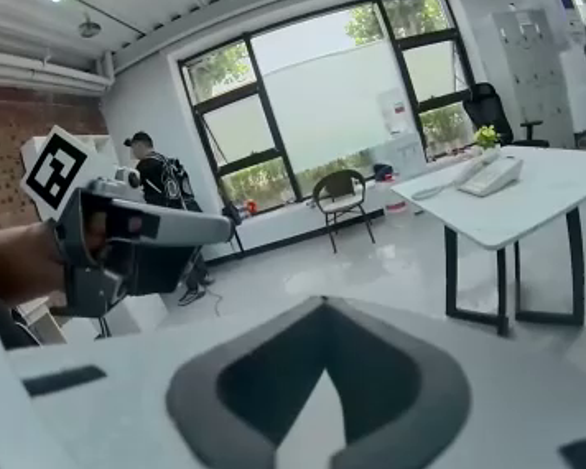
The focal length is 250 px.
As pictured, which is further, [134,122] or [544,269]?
[134,122]

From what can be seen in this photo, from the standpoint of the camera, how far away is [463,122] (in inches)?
98.57

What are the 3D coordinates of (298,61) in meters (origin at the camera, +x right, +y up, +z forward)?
(0.013, 1.998, 2.465)

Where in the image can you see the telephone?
(491, 173)

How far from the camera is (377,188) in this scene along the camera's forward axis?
232.8cm

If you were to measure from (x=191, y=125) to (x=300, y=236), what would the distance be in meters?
1.830

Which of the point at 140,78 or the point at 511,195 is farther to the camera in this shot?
the point at 140,78

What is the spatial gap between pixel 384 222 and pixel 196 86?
110.76 inches

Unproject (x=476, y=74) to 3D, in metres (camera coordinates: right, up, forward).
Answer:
(2.204, 1.860, 2.090)

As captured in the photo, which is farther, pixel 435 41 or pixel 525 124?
pixel 435 41

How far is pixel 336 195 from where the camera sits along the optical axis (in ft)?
8.491

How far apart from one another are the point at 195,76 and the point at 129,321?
9.085ft

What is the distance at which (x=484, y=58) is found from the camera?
1.825 m

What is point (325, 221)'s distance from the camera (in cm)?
282.2

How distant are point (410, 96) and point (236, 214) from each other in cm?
257.1

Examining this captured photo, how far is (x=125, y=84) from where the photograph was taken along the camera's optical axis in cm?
246.7

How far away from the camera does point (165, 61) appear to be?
2.334 m

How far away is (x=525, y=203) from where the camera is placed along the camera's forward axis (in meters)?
0.473
